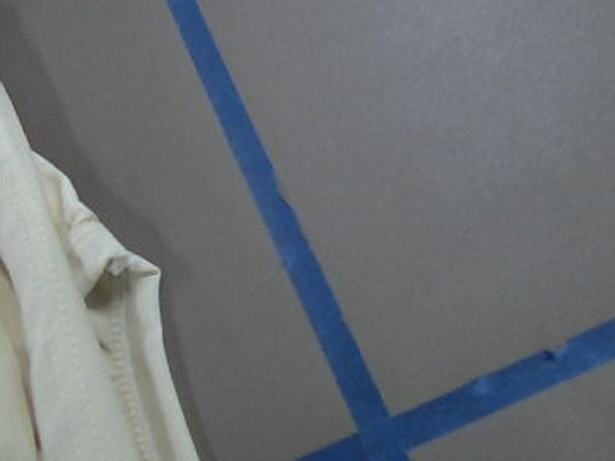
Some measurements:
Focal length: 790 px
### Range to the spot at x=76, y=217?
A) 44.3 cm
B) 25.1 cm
B)

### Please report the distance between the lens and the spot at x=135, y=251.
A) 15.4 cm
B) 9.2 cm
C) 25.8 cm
C)

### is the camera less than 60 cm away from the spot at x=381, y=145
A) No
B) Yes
B)

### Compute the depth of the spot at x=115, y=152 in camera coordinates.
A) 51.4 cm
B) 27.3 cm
B)

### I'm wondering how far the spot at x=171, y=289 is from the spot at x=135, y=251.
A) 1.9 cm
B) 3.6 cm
A)

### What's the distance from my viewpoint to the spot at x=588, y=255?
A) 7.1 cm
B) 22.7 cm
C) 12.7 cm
B)

